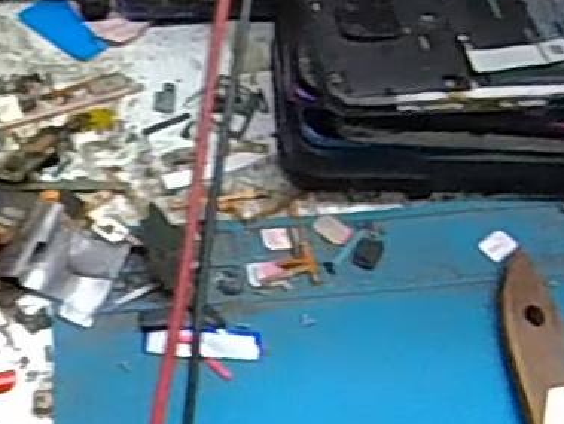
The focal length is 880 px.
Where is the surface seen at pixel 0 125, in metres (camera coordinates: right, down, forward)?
(-0.107, -0.033, 0.326)

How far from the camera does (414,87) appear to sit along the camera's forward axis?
28.4 centimetres

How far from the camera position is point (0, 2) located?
0.368 meters

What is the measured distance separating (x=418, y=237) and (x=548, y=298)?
48 millimetres

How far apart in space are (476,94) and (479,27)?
0.102 ft

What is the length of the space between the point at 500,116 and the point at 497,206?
51 mm

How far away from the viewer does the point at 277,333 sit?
0.291m

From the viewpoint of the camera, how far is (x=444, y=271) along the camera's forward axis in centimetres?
31.7

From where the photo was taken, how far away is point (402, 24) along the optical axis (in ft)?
0.986

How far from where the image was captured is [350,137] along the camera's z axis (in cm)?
30.4

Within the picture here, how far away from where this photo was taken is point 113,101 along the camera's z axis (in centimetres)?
34.4

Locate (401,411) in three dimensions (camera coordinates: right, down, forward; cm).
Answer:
(3.7, 6.3, 28.4)

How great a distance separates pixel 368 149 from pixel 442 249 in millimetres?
46

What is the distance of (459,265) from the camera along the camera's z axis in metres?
0.319

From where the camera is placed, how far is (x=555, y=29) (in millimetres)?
310

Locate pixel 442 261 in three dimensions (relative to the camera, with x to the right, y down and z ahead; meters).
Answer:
(0.057, 0.017, 0.319)
